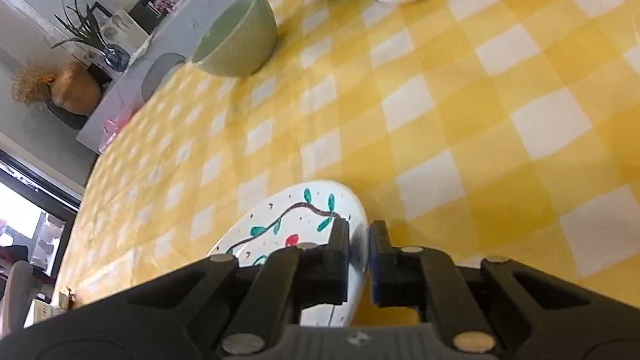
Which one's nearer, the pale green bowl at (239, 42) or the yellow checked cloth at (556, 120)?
The yellow checked cloth.
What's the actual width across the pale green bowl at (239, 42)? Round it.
0.08 m.
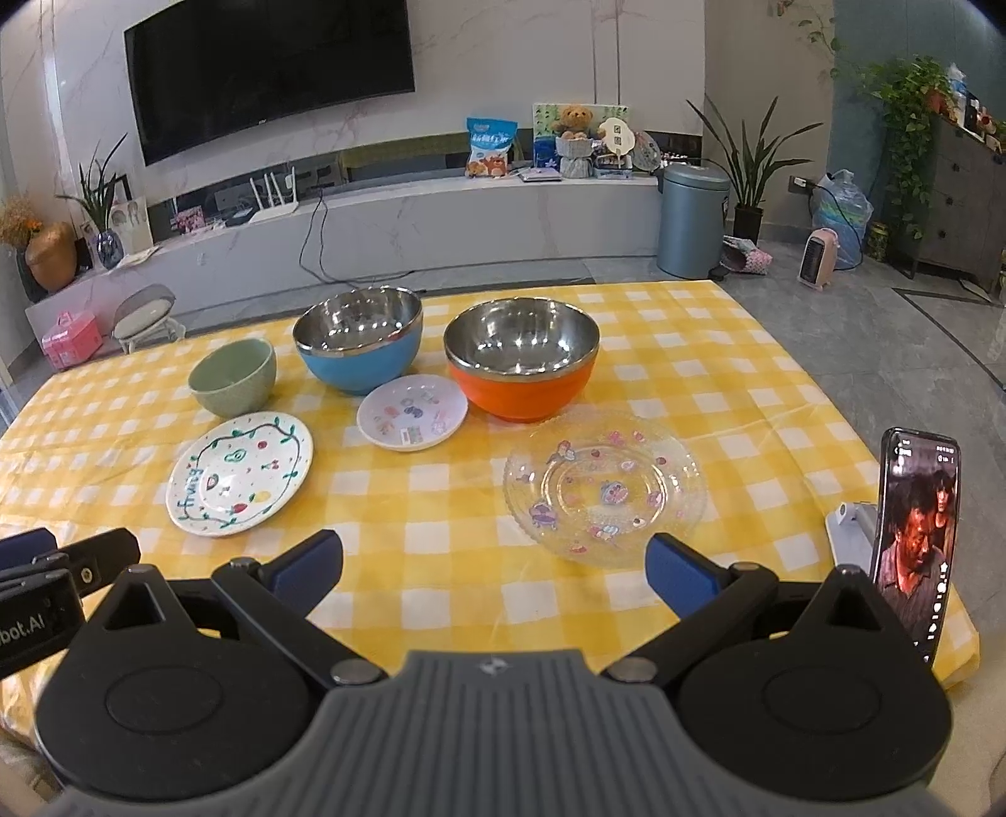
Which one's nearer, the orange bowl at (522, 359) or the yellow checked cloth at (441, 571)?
The yellow checked cloth.
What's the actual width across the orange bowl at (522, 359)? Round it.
0.10 m.
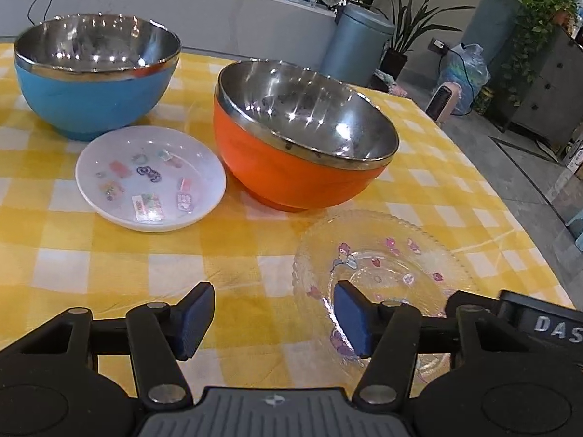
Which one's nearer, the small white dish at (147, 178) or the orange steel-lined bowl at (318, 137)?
The small white dish.
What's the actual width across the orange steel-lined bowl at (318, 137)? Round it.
0.10 m.
